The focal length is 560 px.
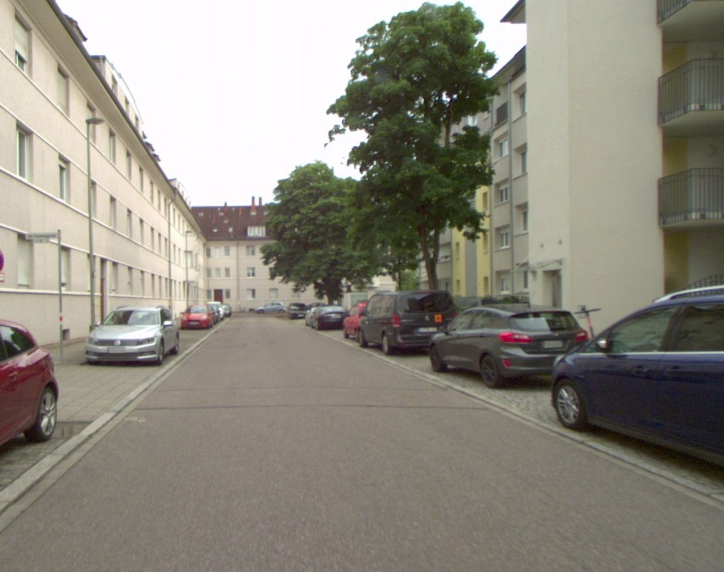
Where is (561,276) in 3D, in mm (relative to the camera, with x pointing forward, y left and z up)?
(17922, -5502, 243)

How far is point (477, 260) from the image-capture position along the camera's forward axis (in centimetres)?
4256

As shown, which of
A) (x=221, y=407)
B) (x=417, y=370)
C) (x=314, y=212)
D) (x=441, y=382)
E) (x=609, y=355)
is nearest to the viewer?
(x=609, y=355)

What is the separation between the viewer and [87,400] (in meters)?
8.72

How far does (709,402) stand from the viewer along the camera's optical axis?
524 cm

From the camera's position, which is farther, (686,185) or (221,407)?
(686,185)

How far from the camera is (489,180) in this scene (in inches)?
1299

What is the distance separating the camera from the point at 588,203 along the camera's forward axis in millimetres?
17032

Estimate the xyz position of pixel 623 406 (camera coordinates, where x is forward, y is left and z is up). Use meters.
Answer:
(6.25, -2.50, -1.22)

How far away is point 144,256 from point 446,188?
1695 cm

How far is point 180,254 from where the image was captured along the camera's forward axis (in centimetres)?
4670

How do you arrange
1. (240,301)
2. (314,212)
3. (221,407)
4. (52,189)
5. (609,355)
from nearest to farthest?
(609,355) → (221,407) → (52,189) → (314,212) → (240,301)

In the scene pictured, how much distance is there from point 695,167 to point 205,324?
23.0 metres

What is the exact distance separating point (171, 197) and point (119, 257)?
61.0ft

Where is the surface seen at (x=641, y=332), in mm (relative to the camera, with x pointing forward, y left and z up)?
(6375, -2703, -480)

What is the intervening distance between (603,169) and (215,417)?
13.6m

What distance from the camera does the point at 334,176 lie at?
62.2 meters

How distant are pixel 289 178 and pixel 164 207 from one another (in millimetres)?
25912

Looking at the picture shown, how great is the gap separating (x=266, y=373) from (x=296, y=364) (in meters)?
2.31

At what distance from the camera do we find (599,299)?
1702 cm

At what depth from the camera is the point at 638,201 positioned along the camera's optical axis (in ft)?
56.8

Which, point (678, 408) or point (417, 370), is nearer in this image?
point (678, 408)

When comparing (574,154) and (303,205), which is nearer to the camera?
(574,154)
